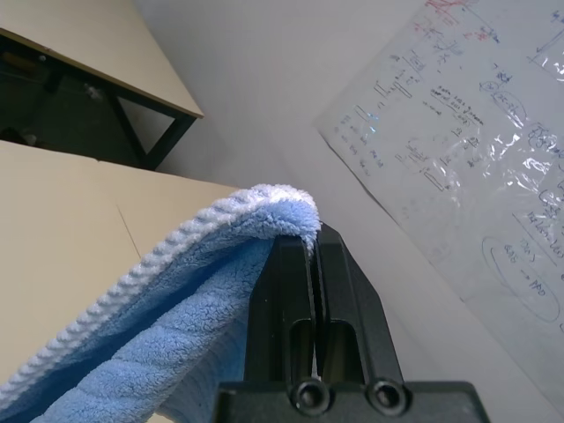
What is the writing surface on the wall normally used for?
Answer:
Writing notes and sketching ideas
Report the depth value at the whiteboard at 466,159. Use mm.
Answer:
1121 mm
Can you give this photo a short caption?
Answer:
A black robot gripper holds up a fluffy blue cloth beside a table and a wall with handwritten notes.
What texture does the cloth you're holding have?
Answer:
It is soft and fluffy with raised ribs, like terry towelling.
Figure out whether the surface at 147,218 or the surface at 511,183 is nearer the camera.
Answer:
the surface at 147,218
